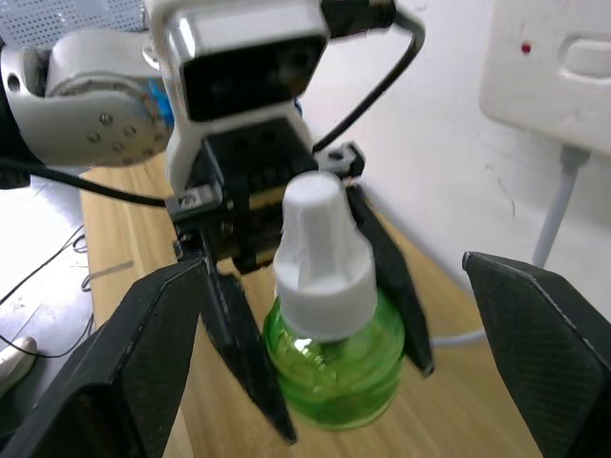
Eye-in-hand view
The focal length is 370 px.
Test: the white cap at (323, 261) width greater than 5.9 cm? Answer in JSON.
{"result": false}
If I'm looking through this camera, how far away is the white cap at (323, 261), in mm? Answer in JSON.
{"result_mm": 92}
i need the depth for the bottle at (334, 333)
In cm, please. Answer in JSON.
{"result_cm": 9.7}
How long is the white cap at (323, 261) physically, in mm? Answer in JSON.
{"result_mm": 44}
